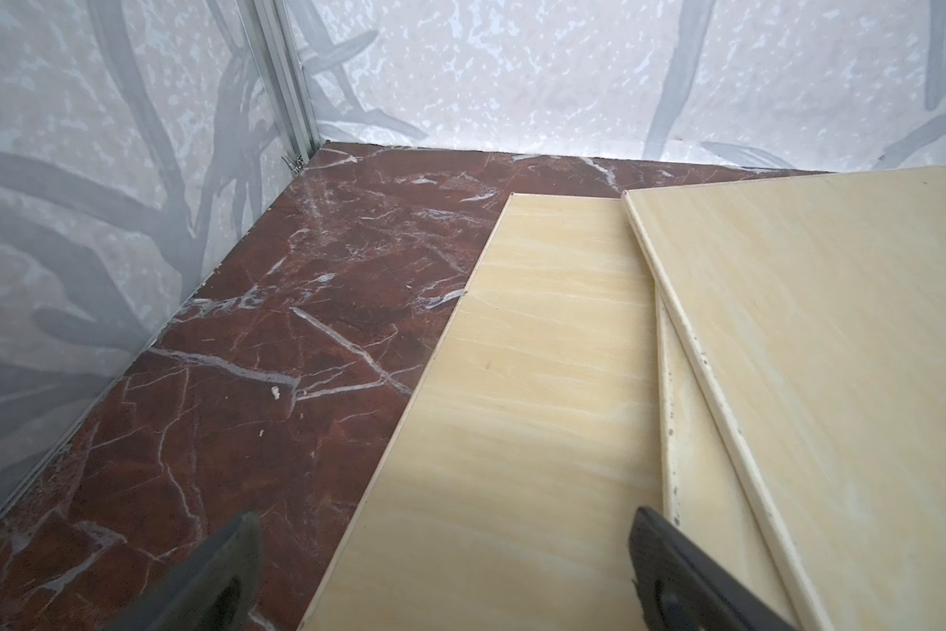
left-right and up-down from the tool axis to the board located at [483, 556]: right 0.6in, down 2.2in
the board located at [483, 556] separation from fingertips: 2.5in
